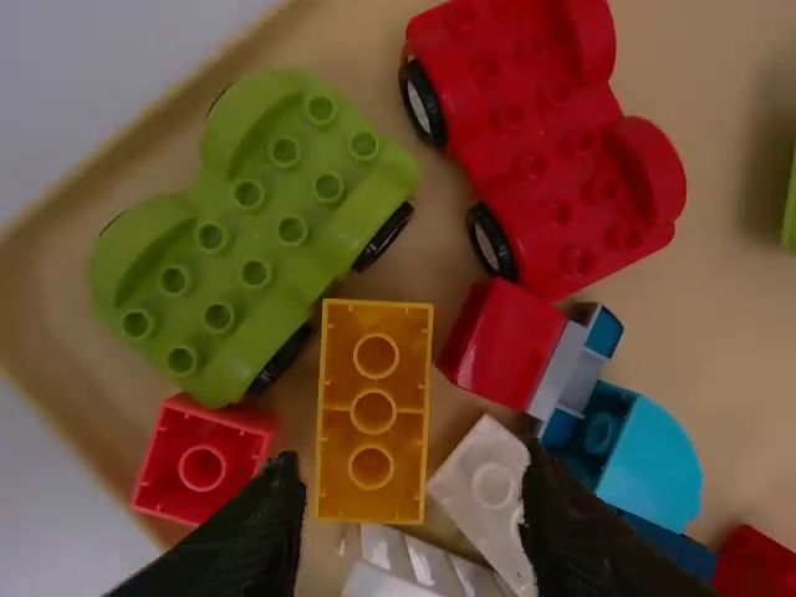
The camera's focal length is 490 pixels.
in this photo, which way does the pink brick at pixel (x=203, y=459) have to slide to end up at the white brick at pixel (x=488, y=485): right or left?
right
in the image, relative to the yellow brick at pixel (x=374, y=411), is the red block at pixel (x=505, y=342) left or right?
right
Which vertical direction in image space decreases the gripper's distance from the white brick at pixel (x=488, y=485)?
down
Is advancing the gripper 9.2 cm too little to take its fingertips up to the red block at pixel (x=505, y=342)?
No
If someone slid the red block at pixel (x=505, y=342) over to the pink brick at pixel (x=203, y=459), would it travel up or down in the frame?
down
